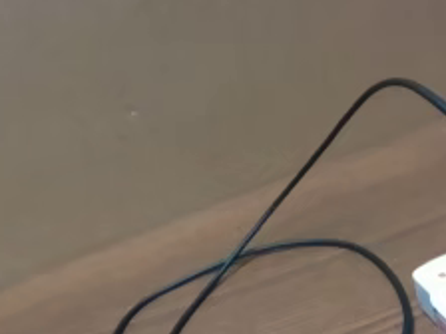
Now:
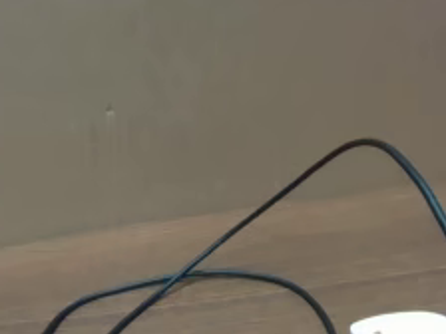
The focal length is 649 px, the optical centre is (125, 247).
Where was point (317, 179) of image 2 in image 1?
[355, 132]
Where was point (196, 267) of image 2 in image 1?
[247, 246]
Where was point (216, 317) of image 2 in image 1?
[276, 292]
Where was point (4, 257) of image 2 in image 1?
[61, 276]
